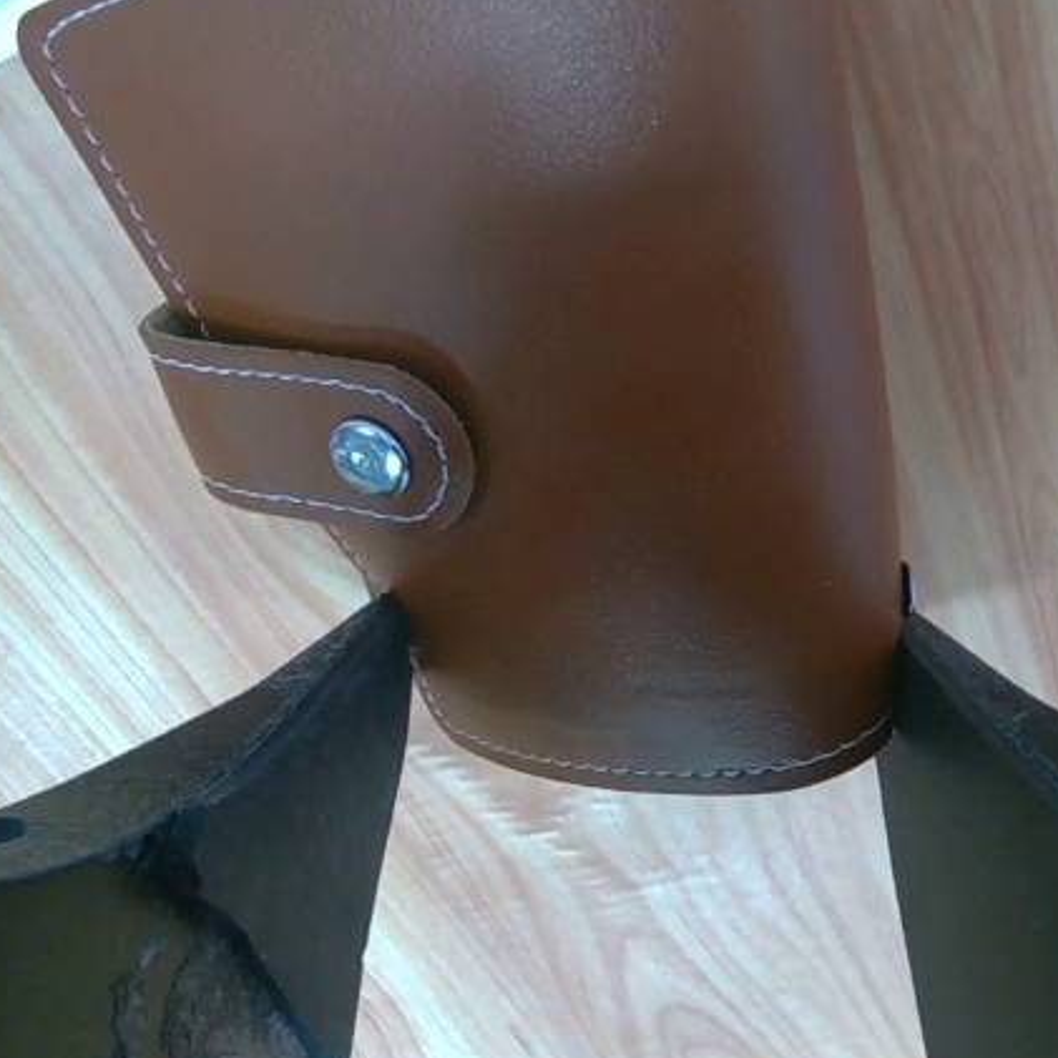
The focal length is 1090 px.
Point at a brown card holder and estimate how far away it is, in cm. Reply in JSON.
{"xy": [448, 109], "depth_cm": 9.5}
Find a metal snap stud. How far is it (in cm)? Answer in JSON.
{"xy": [368, 453], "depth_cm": 11.4}
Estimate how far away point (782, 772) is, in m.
0.128
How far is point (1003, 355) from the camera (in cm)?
13.7
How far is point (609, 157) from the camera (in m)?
0.094
